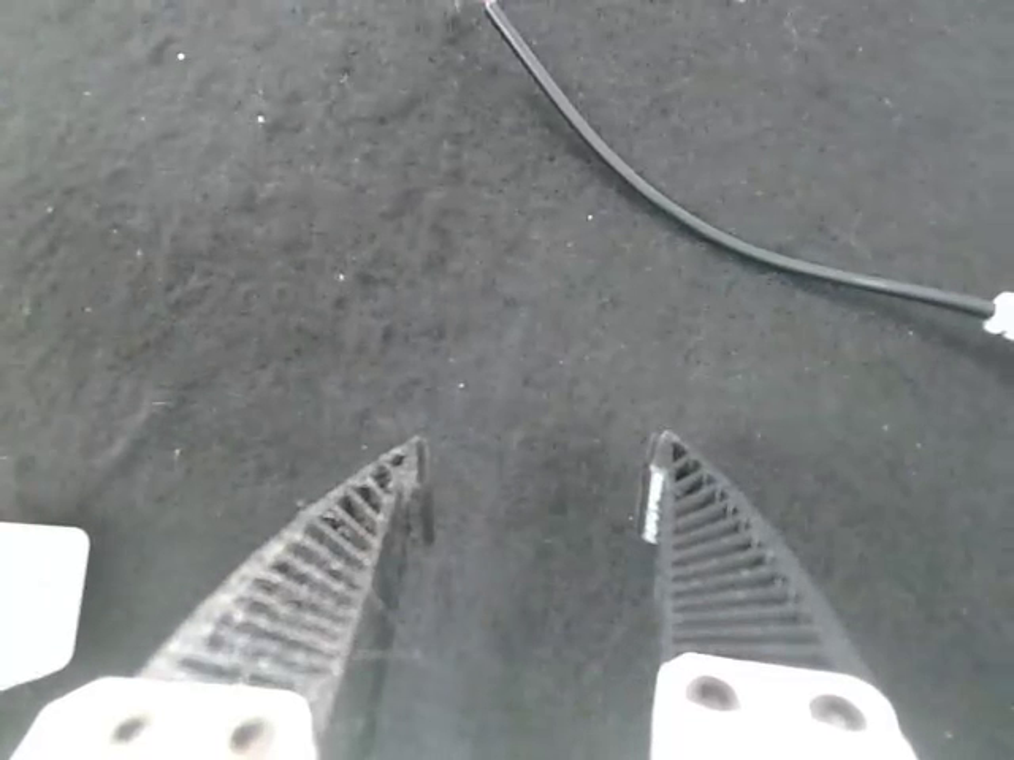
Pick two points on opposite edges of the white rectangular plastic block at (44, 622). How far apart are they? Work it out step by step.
True span ≈ 3.0 cm
Edge pixels: (44, 526), (44, 675)
Span in pixels = 675 − 526 = 149 px
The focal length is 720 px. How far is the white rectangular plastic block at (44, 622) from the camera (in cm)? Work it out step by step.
Distance = focal length × true span ÷ span in pixels = 720 × 3.0 ÷ 149 = 14.5 cm
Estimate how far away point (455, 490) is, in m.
0.15
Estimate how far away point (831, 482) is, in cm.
14.7
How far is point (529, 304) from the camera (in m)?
0.16
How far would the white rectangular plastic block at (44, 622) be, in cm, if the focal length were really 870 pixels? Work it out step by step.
Distance = focal length × true span ÷ span in pixels = 870 × 3.0 ÷ 149 = 17.5 cm
